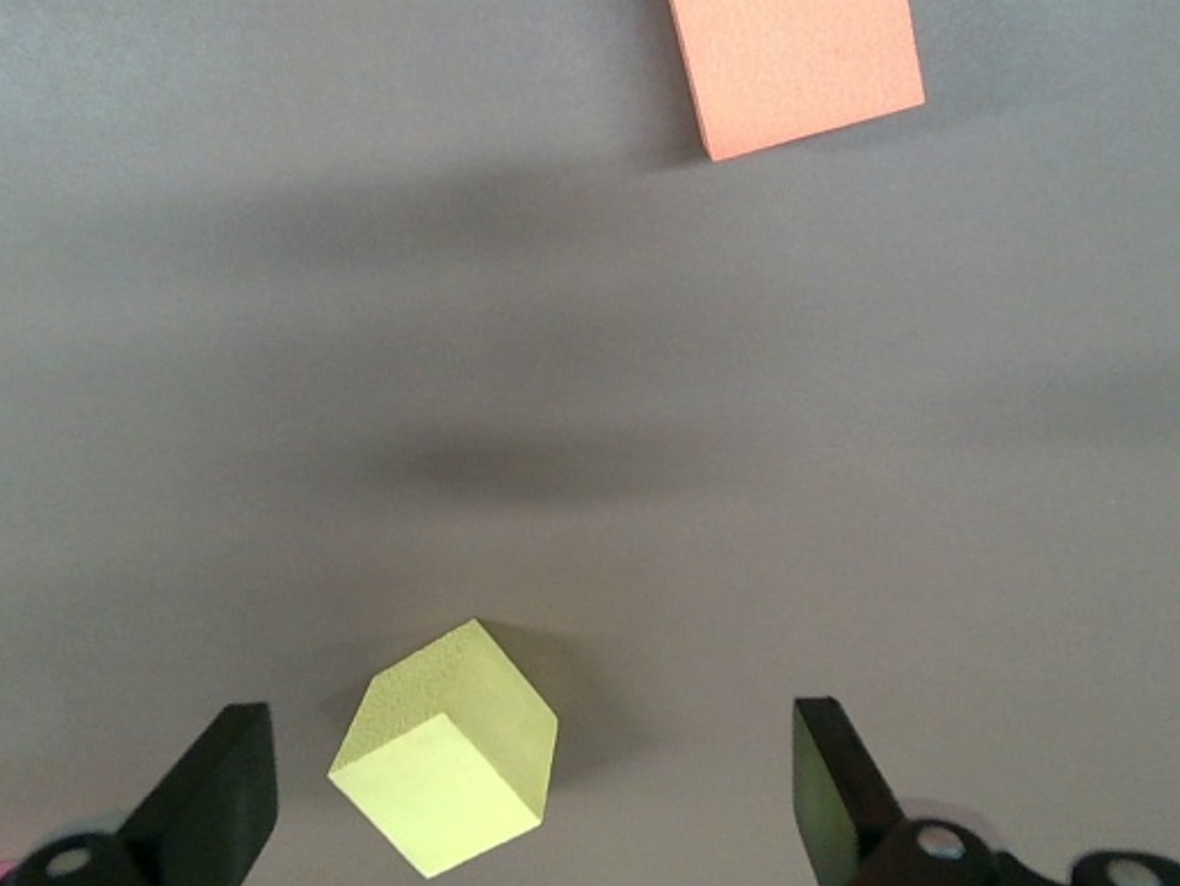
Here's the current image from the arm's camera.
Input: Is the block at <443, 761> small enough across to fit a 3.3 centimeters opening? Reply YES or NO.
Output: NO
